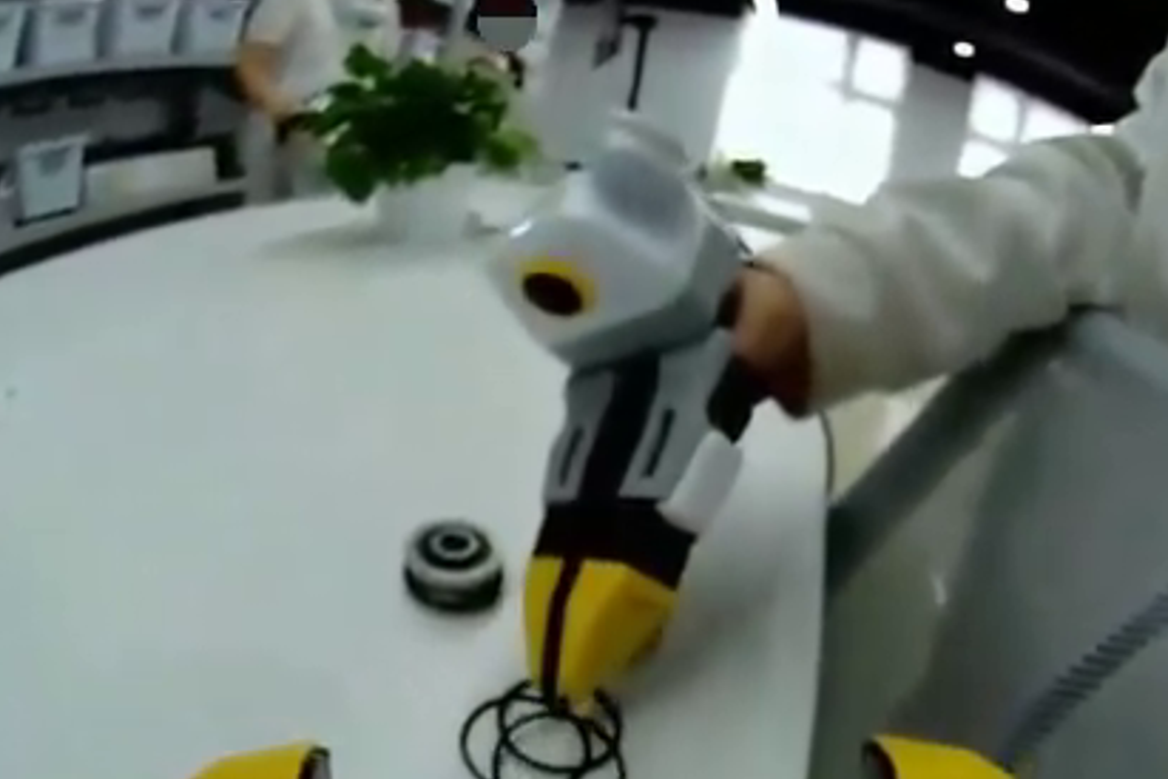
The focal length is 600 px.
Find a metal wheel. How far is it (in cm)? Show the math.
Location: (453, 567)
Endpoints: (404, 567), (501, 567)
Span in the image = 501 − 404 = 97 px
True span ≈ 4.0 cm
Distance = focal length × true span / span in the image = 600 × 4.0 / 97 = 24.7 cm
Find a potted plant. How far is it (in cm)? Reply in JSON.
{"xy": [416, 126], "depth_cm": 70.9}
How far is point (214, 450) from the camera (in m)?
0.309
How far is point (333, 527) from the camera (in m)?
0.273
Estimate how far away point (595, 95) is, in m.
4.356
